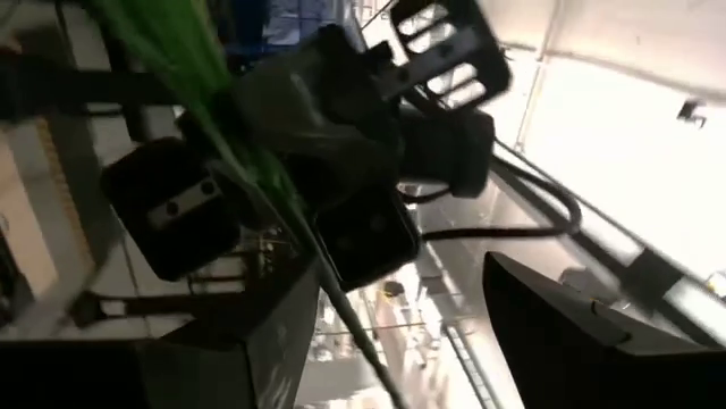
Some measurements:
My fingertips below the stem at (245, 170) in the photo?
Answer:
yes
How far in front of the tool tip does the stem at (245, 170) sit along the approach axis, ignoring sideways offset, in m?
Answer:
0.006 meters
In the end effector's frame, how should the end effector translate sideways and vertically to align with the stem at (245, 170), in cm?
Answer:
left by 4.6 centimeters, then up by 2.8 centimeters
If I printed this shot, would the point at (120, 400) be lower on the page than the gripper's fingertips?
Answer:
yes
